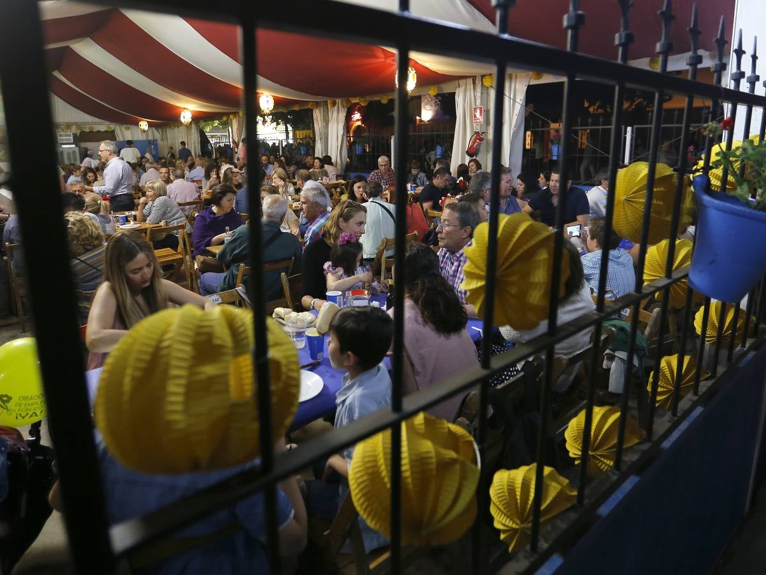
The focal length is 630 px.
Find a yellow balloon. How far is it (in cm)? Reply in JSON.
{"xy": [13, 384], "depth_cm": 179.7}
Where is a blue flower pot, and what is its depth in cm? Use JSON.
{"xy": [733, 244], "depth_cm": 118.7}
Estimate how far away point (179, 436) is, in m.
0.628
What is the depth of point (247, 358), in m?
0.673
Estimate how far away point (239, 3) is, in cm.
62.6
